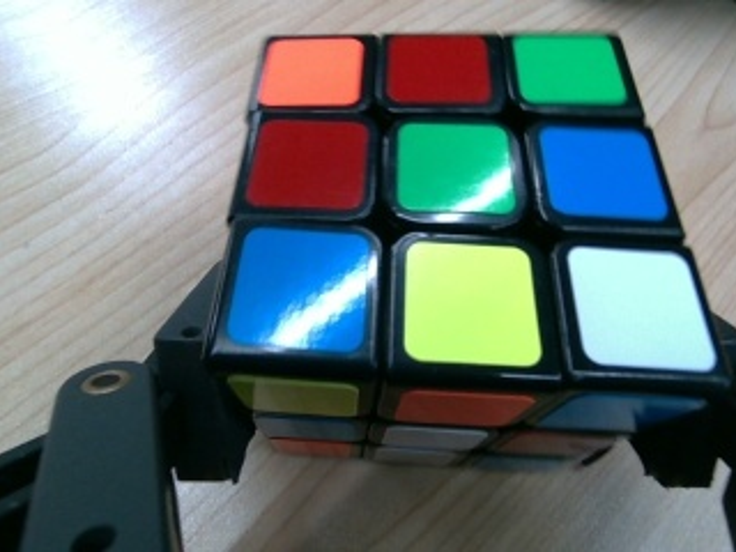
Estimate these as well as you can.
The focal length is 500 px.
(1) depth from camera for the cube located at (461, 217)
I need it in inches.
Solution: About 2.6 inches from the camera.
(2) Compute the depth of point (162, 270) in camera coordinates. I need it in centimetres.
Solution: About 12.3 centimetres from the camera.
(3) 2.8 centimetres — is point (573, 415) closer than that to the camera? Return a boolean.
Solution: False
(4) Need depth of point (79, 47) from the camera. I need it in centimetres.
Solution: Roughly 16.6 centimetres from the viewpoint.
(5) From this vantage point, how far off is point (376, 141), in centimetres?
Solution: Close to 7.1 centimetres.
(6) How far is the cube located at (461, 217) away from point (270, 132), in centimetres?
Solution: About 3.0 centimetres.
